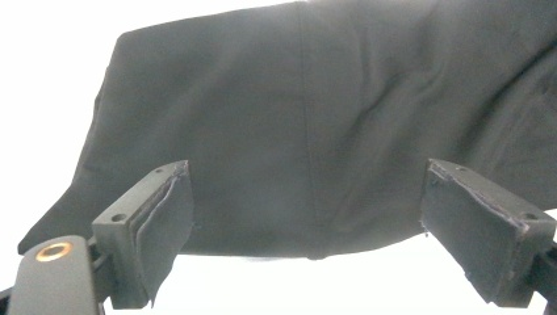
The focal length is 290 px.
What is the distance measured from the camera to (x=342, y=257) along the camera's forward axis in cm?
14.0

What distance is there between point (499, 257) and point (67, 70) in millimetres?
232

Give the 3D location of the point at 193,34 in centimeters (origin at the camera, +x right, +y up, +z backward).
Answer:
(-5.9, 8.6, -20.0)

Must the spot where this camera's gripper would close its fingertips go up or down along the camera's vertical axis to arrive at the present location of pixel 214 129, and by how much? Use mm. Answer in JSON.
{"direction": "up", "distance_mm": 23}

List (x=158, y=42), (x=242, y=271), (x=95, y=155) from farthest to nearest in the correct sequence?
(x=158, y=42) → (x=95, y=155) → (x=242, y=271)

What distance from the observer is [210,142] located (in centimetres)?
16.4

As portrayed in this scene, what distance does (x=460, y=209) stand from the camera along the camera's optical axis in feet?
0.254

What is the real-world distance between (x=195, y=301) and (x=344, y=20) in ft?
0.691

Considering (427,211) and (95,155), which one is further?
(95,155)

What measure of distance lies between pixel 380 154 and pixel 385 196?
0.026m

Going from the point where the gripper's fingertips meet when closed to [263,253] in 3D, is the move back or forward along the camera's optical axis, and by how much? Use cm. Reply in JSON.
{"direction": "forward", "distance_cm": 2.8}

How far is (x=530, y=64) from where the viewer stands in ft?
0.689

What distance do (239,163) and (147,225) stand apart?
0.092 meters

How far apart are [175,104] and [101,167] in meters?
0.054

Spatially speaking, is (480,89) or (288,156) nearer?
(288,156)

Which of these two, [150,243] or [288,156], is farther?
[288,156]

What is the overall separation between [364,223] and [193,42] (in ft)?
0.531

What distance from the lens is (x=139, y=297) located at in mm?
66

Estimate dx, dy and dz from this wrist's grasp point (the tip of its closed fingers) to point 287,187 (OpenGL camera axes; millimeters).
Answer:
(-5, -10, -45)

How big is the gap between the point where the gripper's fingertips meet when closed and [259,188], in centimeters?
4.9

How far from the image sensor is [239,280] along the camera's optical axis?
131 mm

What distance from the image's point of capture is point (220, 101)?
0.176 m

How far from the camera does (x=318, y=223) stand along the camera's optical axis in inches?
5.95

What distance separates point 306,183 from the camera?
0.160 m

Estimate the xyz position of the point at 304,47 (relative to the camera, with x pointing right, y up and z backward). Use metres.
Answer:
(0.019, 0.077, -0.200)

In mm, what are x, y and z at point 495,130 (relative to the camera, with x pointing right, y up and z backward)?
(144, 17, -185)

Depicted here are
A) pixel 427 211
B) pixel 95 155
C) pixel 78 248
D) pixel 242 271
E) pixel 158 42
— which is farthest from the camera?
pixel 158 42
